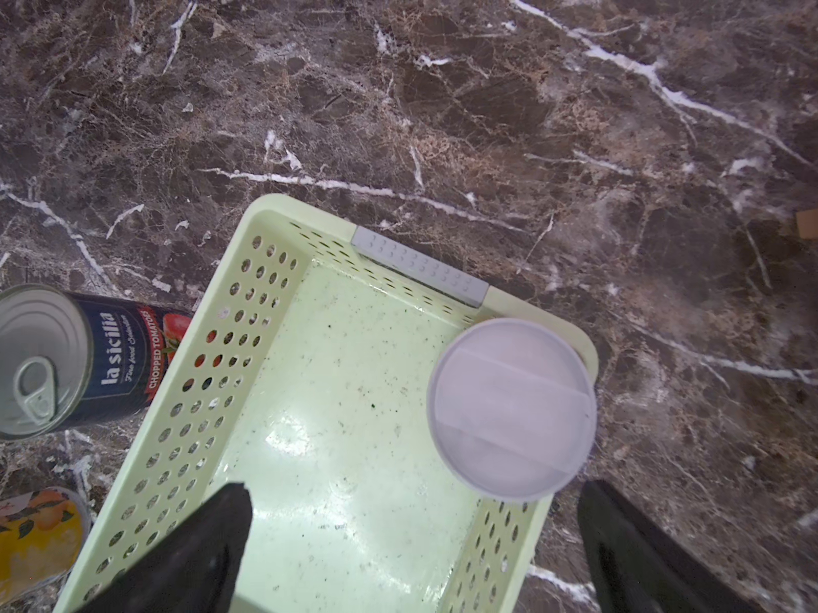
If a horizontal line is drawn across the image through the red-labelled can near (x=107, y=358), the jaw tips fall below it.
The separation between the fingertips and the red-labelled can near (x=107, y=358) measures 18.5 centimeters.
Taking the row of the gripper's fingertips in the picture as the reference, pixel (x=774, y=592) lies below it.
